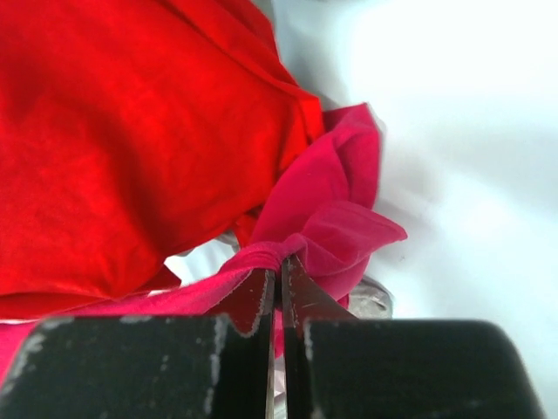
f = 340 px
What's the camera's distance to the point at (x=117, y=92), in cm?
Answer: 24.8
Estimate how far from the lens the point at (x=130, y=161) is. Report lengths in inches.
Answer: 11.5
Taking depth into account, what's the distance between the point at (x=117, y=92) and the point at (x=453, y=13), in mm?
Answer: 271
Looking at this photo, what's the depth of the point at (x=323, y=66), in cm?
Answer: 36.9
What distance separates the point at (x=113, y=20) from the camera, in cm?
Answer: 20.9
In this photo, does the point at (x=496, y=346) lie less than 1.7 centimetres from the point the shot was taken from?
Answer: no
